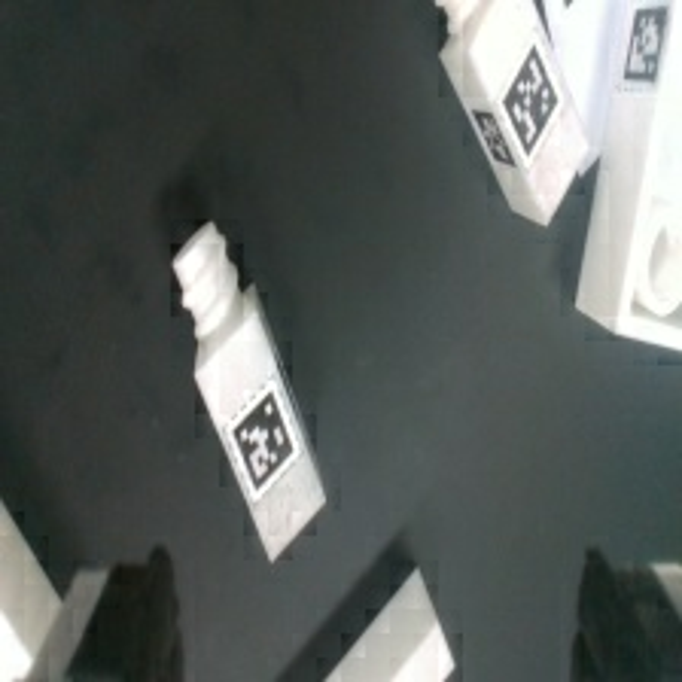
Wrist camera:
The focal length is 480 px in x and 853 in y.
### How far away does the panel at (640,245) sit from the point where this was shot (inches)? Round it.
~10 inches

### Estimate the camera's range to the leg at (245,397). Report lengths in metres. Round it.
~0.21 metres

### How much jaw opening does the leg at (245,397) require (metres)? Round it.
~0.03 metres

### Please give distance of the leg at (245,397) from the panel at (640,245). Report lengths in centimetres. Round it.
~20 centimetres

